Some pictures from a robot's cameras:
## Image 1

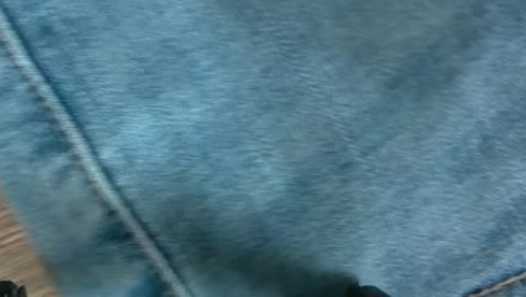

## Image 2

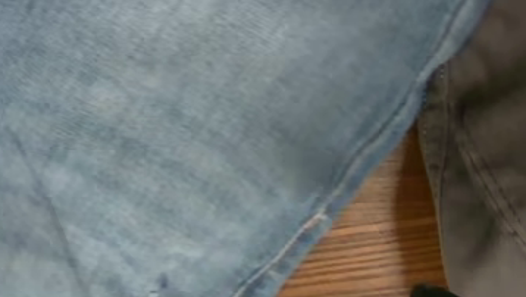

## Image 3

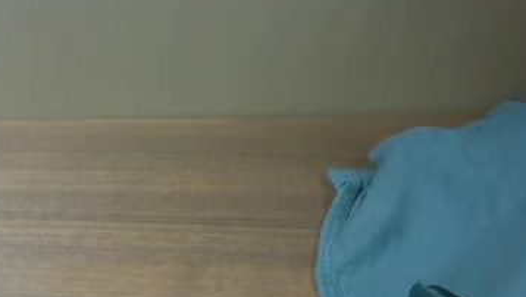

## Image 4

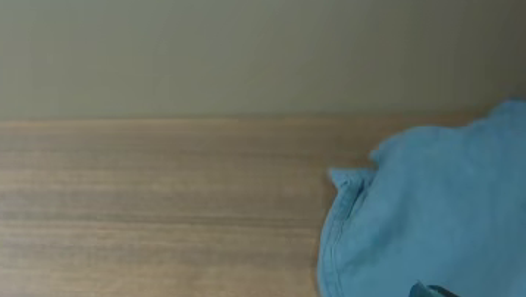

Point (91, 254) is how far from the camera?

about 384 mm

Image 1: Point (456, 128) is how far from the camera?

about 137 mm

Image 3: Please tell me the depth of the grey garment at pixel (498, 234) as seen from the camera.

about 354 mm

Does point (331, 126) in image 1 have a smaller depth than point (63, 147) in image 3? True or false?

true

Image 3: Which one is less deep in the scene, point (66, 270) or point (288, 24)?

point (66, 270)

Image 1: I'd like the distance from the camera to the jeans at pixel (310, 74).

about 126 mm

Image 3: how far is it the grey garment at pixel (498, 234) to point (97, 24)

about 458 mm

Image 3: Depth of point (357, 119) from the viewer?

about 629 mm

